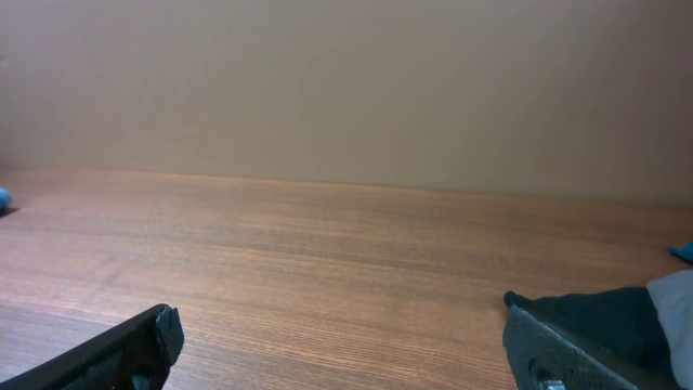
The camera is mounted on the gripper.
Query: If you stretched a string from the spot at (196, 128) straight to the spot at (361, 130), how long would it be?
Result: 31.5 cm
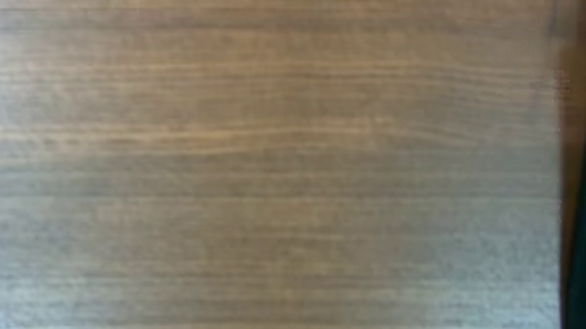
Query: If you stretched a string from the spot at (54, 83) straight to the spot at (89, 268), how long would it be?
Result: 8.3 cm
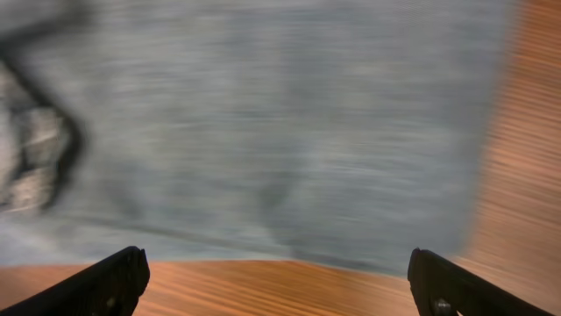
Query: If you stretched a string from the spot at (334, 99) straight to the spot at (373, 89), how long would it be?
Result: 2.3 cm
